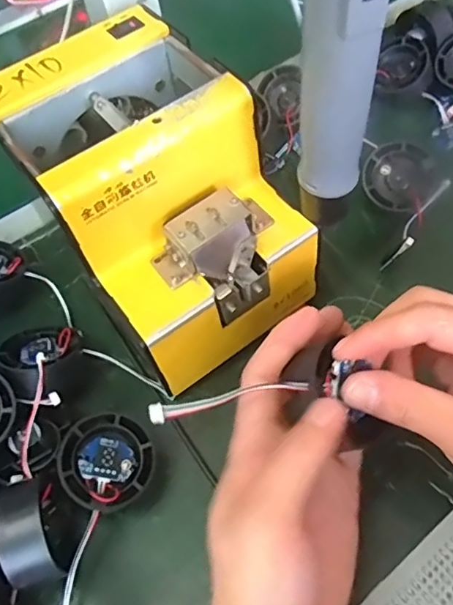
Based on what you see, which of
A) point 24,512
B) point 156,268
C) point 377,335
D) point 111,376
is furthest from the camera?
point 111,376

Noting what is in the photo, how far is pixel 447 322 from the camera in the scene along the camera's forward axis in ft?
0.750

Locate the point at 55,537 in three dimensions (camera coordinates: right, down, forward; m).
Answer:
(-0.091, 0.126, 0.292)

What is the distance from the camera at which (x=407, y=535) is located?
0.955 ft

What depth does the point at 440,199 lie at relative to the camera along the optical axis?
0.411 m

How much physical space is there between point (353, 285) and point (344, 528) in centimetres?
18.5

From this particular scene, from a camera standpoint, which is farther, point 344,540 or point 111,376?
point 111,376

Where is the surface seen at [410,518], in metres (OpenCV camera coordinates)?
(0.101, 0.119, 0.295)

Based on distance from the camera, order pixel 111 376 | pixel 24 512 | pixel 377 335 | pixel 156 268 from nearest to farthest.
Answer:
1. pixel 377 335
2. pixel 24 512
3. pixel 156 268
4. pixel 111 376

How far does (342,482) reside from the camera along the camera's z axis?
0.258m

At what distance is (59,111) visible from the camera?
322mm

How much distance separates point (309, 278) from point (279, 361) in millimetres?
115

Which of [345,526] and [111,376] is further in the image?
[111,376]

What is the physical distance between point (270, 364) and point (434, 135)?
11.82 inches

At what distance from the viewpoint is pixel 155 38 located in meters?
0.329

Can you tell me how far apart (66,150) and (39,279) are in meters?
0.106

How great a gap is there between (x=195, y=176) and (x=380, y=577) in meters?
0.240

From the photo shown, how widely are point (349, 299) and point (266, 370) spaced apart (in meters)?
0.143

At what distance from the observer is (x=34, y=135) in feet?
1.052

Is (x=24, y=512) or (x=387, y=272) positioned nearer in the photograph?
(x=24, y=512)

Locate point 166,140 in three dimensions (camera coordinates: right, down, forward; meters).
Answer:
(-0.031, -0.084, 0.276)

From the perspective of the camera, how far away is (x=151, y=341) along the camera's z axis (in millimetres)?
287

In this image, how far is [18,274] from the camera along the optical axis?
0.400 m
